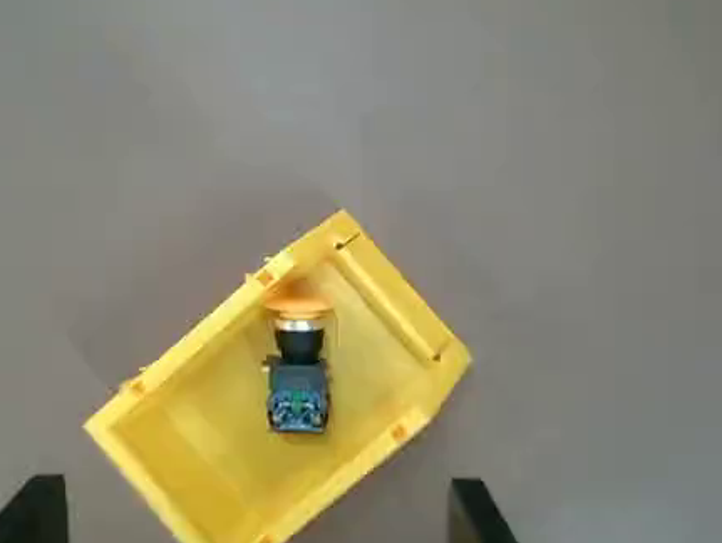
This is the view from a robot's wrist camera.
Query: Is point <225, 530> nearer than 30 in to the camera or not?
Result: yes
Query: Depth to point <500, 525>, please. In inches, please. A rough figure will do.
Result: That's 5 in.
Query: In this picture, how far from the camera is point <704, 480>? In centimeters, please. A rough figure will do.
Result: Depth: 41 cm.
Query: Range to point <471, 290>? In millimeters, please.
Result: Close to 408 mm.
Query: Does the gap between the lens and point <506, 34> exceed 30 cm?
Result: yes
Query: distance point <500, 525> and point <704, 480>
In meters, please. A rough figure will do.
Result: Roughly 0.35 m.
